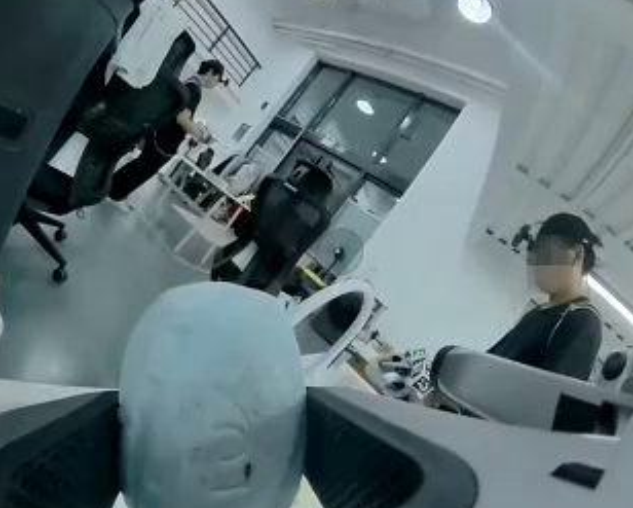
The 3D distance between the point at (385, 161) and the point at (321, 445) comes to 5.53 m.
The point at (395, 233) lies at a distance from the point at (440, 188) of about 0.95 m.
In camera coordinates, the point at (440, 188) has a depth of 4.59 m.
